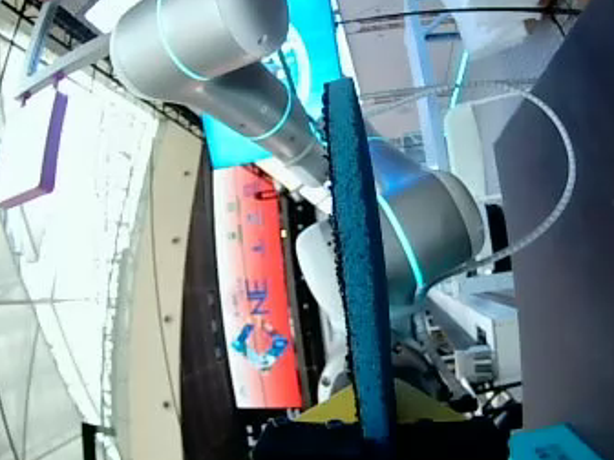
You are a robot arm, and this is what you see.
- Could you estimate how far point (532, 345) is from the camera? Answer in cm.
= 75
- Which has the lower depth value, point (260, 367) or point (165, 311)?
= point (165, 311)
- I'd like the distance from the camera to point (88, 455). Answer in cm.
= 428
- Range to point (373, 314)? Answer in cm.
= 8
